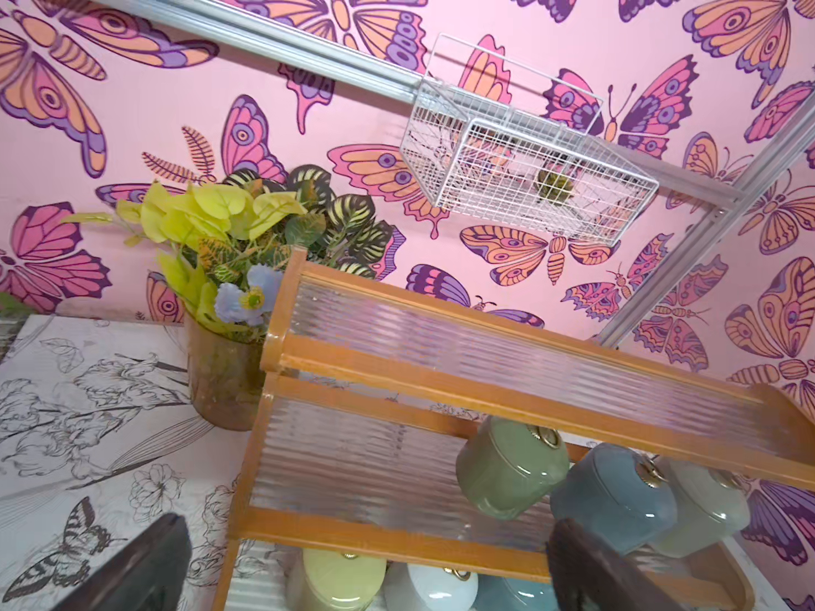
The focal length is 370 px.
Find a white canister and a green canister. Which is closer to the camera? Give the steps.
White canister: pixel (427, 594), depth ≈ 34.4 cm
Green canister: pixel (512, 462), depth ≈ 30.3 cm
Compare the depths: 30.3 < 34.4
Closer to the camera: green canister
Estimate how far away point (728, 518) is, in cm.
33.1
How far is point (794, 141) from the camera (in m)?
0.626
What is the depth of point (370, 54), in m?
0.446
